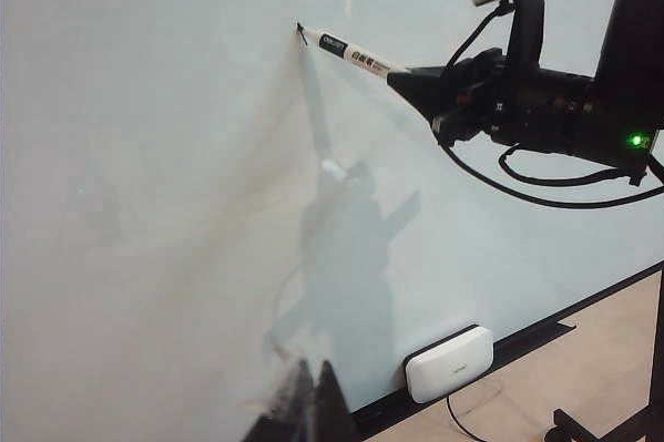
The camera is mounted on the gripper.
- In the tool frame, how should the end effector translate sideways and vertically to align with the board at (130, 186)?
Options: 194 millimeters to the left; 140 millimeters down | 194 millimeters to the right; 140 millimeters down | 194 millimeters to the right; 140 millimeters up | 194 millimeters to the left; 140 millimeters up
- 194 millimeters to the left; 140 millimeters down
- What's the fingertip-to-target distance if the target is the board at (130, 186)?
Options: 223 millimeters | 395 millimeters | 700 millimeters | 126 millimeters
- 395 millimeters
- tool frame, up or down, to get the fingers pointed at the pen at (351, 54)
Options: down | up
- down
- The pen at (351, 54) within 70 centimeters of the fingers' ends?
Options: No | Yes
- Yes
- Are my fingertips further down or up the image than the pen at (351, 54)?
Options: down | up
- down
